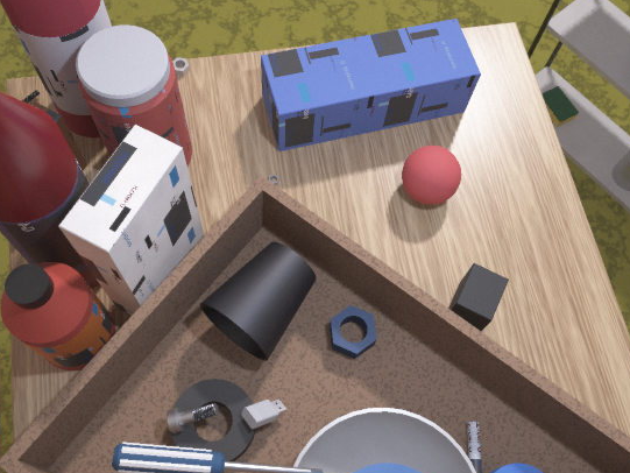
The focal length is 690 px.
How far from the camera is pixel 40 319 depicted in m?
0.504

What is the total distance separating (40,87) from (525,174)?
0.503 meters

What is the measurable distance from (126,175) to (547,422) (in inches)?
15.64

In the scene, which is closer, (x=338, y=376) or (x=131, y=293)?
(x=131, y=293)

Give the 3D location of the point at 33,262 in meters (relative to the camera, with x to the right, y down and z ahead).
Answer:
(-0.230, 0.022, 0.568)

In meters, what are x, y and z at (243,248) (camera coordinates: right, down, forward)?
(-0.067, 0.012, 0.649)

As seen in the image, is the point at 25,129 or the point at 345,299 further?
the point at 345,299

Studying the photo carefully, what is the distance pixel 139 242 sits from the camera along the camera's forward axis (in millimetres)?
498

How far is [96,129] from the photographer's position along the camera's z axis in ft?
2.230

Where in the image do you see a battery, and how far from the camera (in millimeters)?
(474, 446), 576 millimeters

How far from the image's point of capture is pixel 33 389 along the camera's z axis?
0.591 metres

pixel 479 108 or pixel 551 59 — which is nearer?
pixel 479 108

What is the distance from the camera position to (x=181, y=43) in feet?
6.184

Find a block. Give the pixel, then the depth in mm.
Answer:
[479, 296], 589 mm

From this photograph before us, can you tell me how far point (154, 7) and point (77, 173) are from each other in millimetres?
1561

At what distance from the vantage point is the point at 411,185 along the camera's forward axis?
0.646 meters

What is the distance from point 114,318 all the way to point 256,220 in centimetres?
15.4

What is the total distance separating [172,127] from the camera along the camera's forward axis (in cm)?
60.3

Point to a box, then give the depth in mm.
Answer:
(136, 219), 475 mm

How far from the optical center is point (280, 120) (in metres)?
0.644

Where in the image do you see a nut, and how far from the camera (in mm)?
(356, 318), 613 mm
